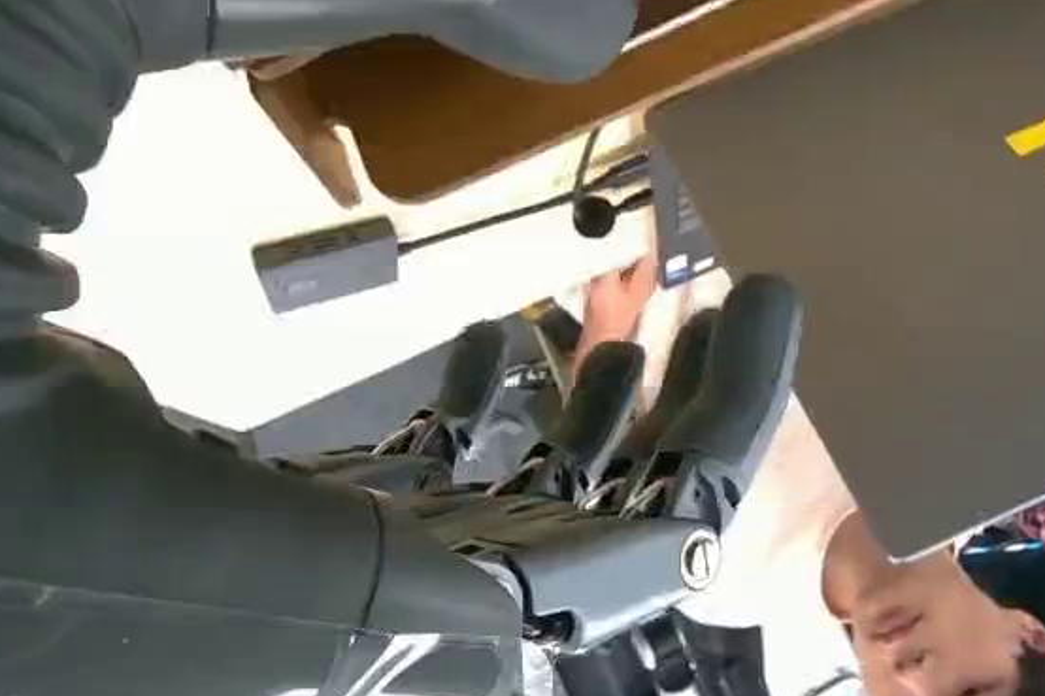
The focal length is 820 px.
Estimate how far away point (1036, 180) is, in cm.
35.6
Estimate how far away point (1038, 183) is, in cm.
35.5
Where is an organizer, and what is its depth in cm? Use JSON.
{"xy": [461, 108], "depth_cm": 16.6}
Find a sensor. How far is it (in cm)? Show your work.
Location: (325, 265)
Edges: (261, 281), (398, 246)
Size in pixels = sqrt((398 - 261)^2 + (281 - 246)^2) = 141 px
Actual size ≈ 7.0 cm
Depth = focal length * actual size / size in pixels = 820 * 7.0 / 141 = 40.7 cm
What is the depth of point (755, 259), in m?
0.363
